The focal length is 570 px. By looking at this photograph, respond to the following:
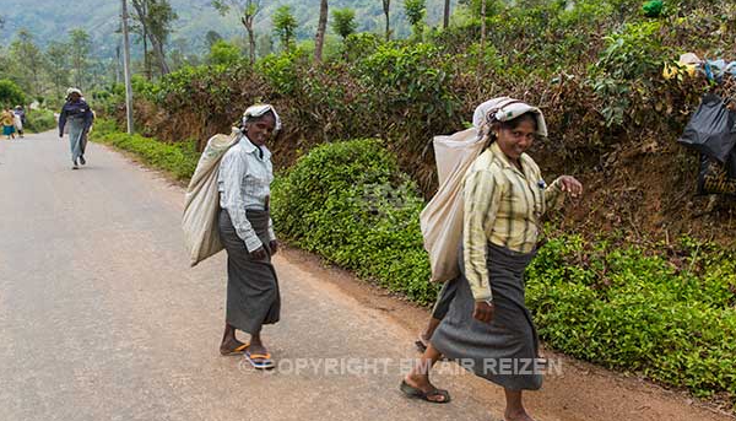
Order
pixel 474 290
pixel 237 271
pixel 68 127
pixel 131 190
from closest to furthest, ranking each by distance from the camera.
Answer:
1. pixel 474 290
2. pixel 237 271
3. pixel 131 190
4. pixel 68 127

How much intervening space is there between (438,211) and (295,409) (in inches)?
52.6

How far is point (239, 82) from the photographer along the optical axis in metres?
11.7

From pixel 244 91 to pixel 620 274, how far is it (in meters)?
8.79

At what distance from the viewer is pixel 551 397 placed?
3.26 m

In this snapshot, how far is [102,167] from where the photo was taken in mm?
12551

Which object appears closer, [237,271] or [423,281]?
[237,271]

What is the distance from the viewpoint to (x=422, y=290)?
4640 millimetres

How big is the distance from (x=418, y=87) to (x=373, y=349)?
3388mm

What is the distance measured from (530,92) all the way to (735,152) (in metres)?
2.00

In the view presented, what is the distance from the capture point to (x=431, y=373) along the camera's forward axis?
3544 millimetres

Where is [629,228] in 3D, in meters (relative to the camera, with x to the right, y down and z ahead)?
(2.35, 0.16, 5.04)

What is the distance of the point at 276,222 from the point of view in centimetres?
685

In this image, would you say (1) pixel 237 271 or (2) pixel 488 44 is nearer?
(1) pixel 237 271

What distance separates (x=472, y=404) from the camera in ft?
10.4

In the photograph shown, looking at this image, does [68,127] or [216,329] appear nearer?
[216,329]

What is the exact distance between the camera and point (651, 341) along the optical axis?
3.42 meters

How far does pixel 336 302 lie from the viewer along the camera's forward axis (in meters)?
4.81

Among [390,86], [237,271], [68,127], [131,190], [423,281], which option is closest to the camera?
[237,271]

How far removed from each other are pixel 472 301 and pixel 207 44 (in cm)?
4866

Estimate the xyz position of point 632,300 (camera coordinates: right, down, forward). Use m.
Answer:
(1.73, 0.59, 3.69)

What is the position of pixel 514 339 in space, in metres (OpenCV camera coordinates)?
(0.72, 0.63, 2.78)

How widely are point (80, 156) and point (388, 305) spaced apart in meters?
10.1
